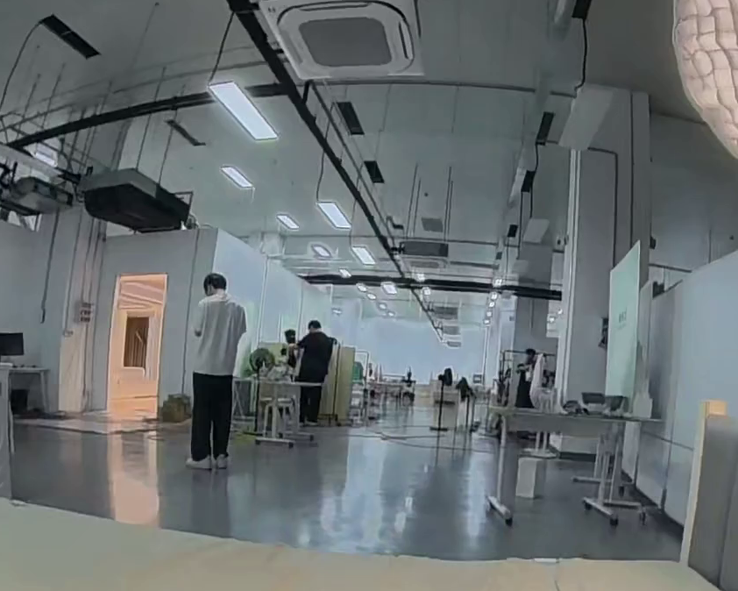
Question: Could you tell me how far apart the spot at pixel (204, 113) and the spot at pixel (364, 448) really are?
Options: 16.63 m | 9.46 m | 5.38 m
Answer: 5.38 m

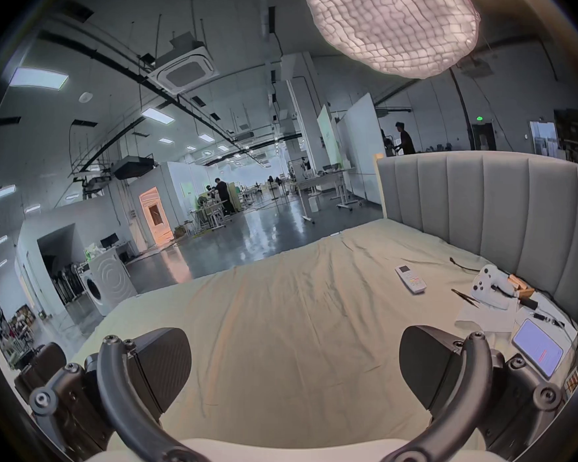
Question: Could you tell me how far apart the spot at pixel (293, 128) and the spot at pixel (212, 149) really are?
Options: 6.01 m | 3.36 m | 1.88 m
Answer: 3.36 m

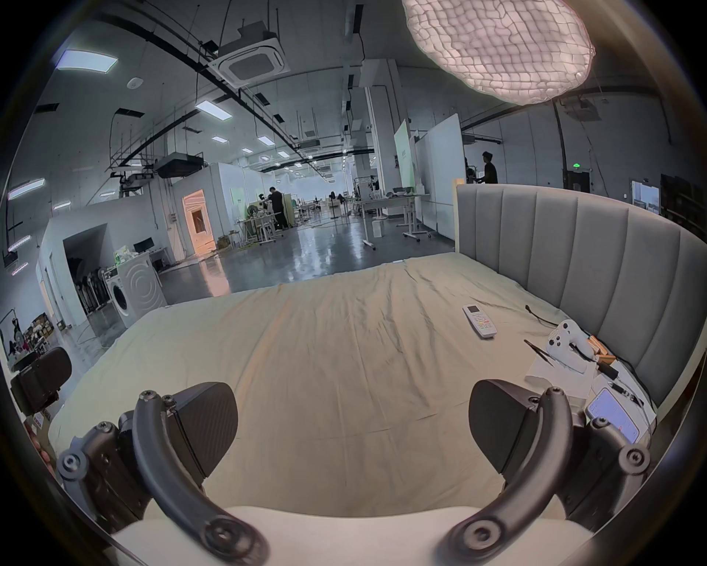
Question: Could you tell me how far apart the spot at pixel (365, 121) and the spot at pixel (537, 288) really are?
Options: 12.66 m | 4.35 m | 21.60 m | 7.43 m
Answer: 7.43 m

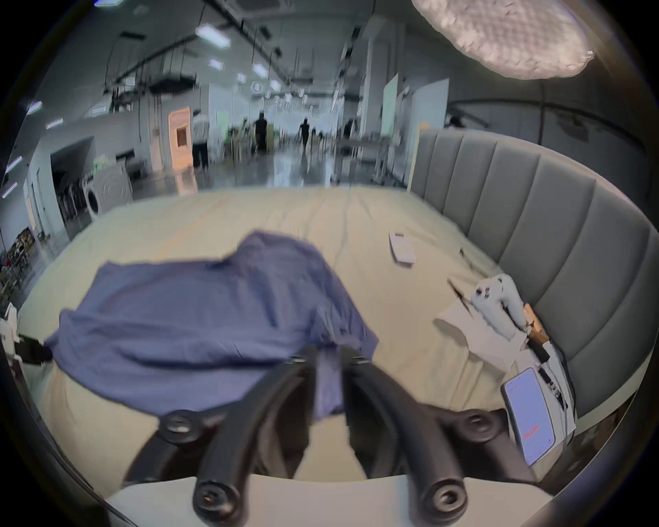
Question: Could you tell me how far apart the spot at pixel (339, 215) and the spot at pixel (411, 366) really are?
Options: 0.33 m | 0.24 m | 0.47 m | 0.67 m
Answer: 0.47 m

